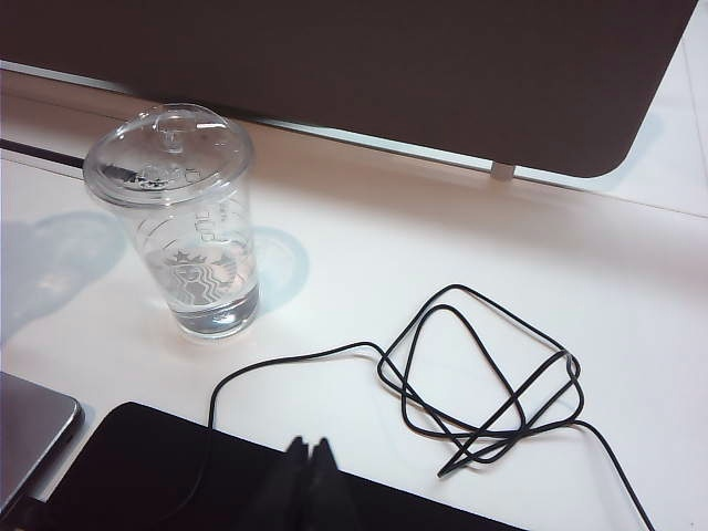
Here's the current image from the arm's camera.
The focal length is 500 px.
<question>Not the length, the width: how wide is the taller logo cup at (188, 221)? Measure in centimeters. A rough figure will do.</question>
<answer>8 centimeters.</answer>
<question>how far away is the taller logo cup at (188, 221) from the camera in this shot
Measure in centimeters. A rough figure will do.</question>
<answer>29 centimeters.</answer>
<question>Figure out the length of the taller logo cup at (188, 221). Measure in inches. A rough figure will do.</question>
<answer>6 inches.</answer>
